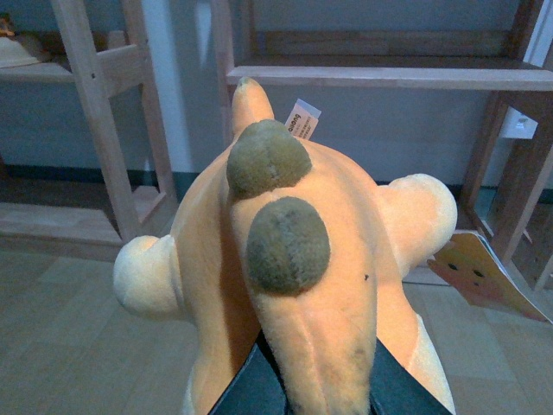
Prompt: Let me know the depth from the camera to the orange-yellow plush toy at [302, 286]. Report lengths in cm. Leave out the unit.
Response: 6.7

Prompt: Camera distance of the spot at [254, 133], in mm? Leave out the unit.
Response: 80

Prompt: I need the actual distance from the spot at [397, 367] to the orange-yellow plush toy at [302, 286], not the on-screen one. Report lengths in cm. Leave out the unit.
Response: 2.4

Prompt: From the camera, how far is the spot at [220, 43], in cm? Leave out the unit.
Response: 66.6

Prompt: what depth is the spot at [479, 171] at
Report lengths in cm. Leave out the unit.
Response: 100.9

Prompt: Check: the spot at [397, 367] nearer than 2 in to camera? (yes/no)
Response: no

